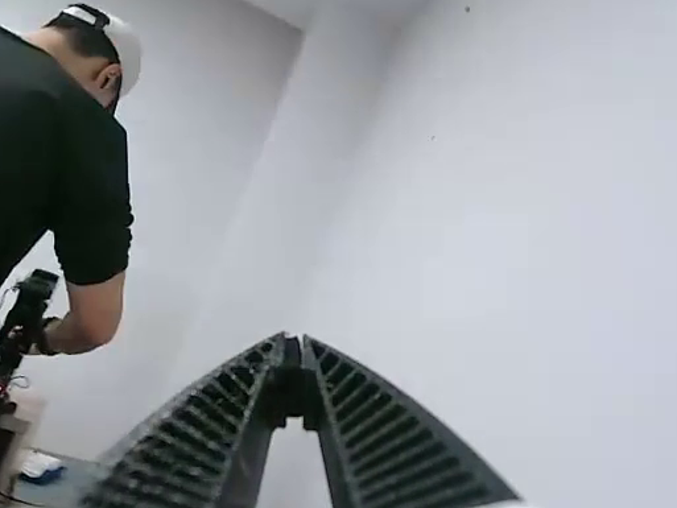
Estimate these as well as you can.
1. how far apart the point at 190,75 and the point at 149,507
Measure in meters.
2.059
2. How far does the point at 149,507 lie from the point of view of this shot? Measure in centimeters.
8.1
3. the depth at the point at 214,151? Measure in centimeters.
196.6
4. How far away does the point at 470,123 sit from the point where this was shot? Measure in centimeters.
127.6
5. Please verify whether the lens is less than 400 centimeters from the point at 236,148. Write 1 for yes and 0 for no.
1
